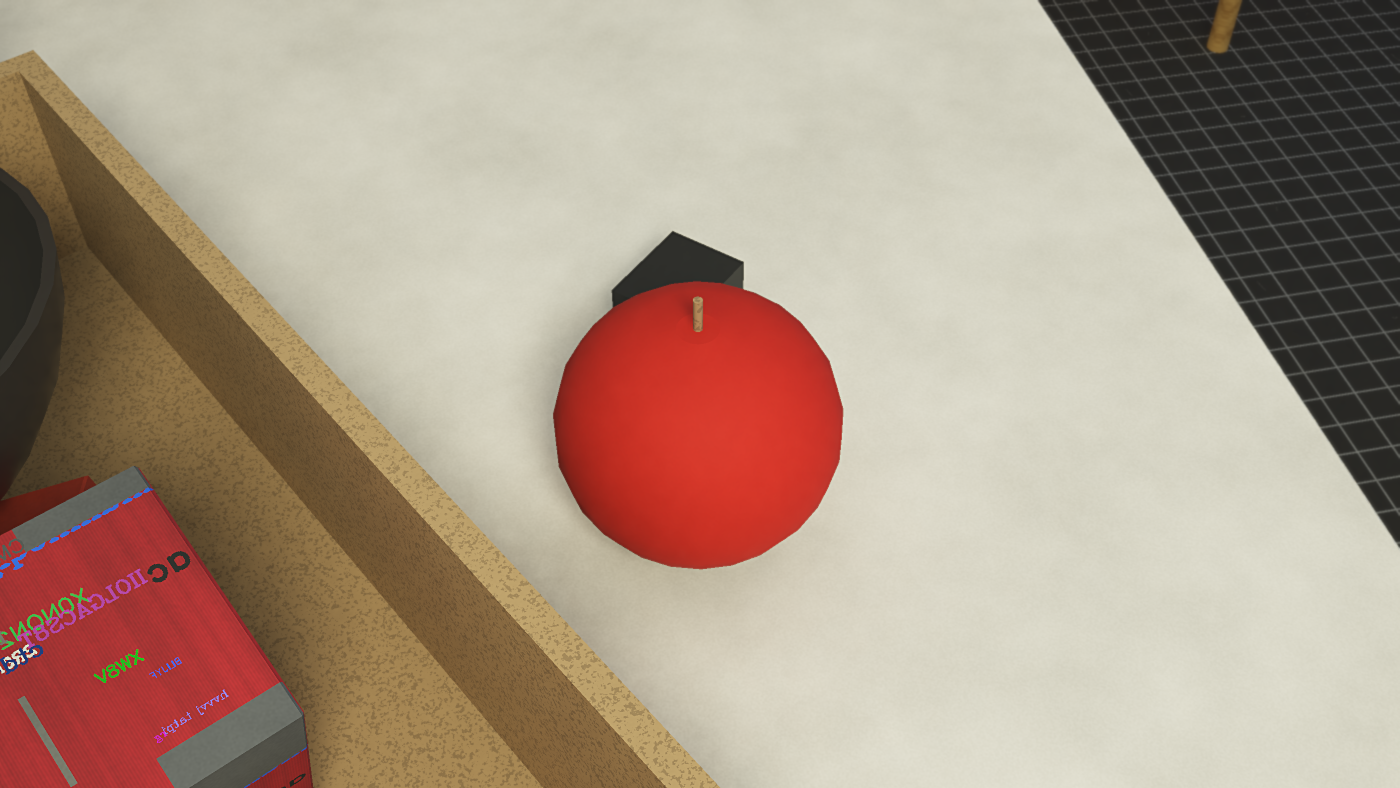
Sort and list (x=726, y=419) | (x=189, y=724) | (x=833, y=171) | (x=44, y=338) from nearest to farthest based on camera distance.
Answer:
(x=189, y=724) < (x=44, y=338) < (x=726, y=419) < (x=833, y=171)

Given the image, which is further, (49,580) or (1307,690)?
(1307,690)

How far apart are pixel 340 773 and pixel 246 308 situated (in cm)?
12.2

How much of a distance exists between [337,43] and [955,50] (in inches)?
9.80

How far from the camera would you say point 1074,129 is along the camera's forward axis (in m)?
0.57

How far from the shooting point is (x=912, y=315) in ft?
1.65

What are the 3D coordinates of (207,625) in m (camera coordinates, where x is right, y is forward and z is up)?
(-0.097, 0.299, -0.046)

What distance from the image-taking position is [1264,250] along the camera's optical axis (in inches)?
71.02

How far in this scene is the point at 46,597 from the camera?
29.6 cm

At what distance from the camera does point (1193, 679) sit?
40.6cm

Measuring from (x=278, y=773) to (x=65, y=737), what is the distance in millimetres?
45

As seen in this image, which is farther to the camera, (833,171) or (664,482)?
(833,171)

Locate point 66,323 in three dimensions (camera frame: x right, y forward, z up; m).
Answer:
(-0.208, 0.497, 0.023)

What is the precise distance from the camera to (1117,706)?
40.1 centimetres

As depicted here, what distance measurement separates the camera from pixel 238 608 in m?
0.42

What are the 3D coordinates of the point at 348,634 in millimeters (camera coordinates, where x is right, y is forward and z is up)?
(-96, 413, -66)

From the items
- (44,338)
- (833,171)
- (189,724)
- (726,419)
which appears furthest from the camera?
(833,171)

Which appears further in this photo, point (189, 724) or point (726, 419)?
point (726, 419)

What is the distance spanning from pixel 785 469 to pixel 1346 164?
1.75m

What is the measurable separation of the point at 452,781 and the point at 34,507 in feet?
0.40

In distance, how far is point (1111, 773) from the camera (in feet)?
1.27

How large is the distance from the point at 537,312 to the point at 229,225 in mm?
121

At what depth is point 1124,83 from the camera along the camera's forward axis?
203.6 centimetres
